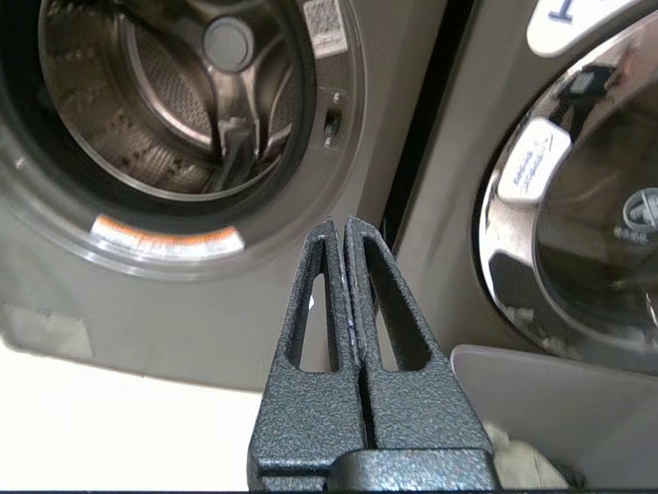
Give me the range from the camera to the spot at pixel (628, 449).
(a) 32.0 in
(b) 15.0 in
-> a
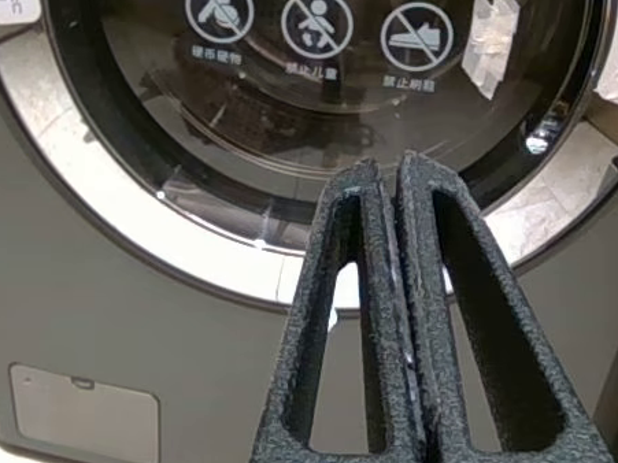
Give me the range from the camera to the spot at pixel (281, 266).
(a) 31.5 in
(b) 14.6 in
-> a
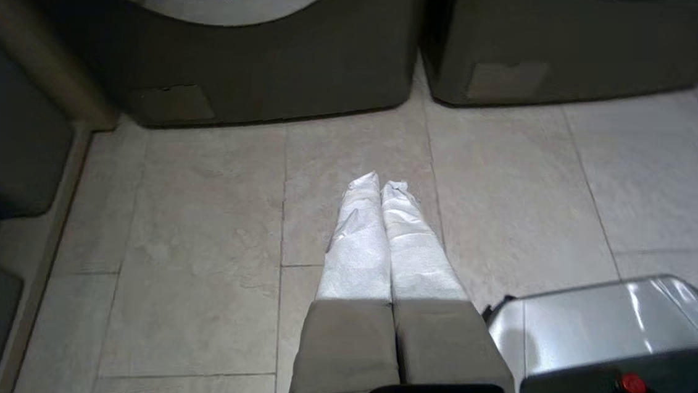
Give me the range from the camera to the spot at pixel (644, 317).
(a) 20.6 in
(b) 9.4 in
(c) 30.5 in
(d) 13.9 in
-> a
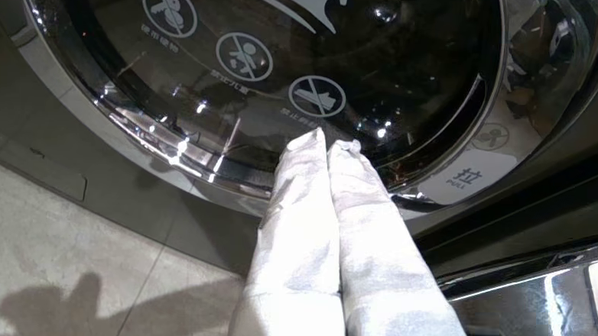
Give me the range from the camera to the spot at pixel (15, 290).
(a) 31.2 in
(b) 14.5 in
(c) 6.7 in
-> a
